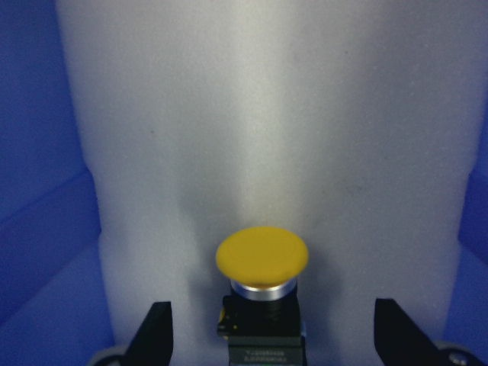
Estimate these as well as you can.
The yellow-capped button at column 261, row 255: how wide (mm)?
39
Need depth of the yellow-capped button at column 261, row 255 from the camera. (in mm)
150
